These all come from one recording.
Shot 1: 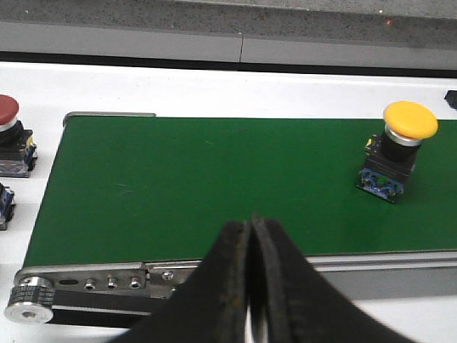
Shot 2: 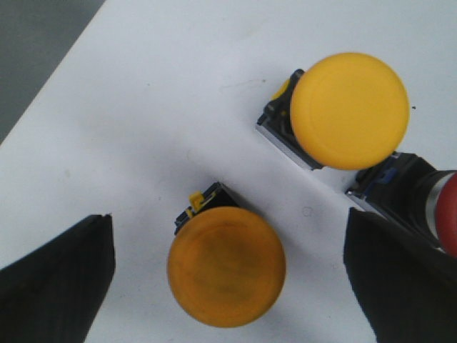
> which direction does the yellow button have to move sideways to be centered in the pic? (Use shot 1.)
left
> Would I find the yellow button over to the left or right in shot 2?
right
